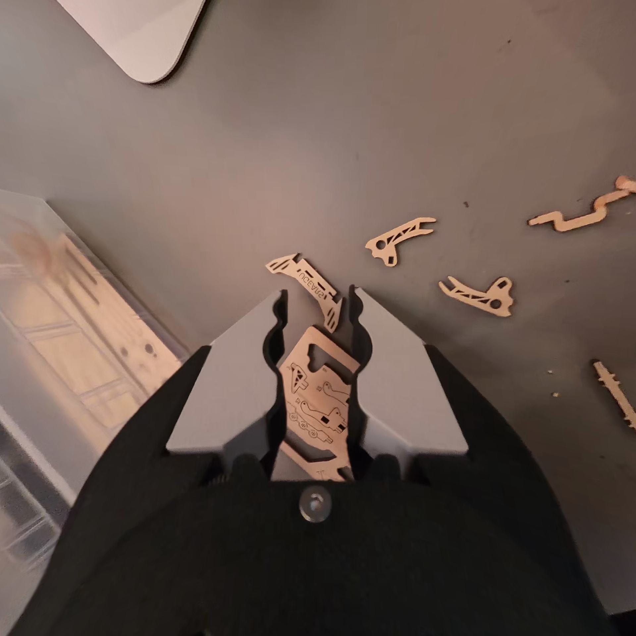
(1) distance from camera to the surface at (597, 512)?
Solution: about 13.9 cm
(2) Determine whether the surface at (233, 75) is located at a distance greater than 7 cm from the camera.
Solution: yes
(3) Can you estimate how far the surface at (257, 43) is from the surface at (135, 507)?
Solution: about 20.2 cm
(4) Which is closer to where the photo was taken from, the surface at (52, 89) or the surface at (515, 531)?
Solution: the surface at (515, 531)
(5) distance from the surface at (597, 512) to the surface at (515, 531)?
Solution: about 15.5 cm
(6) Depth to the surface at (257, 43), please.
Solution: about 14.1 cm
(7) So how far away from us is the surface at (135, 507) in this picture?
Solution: about 5.2 cm
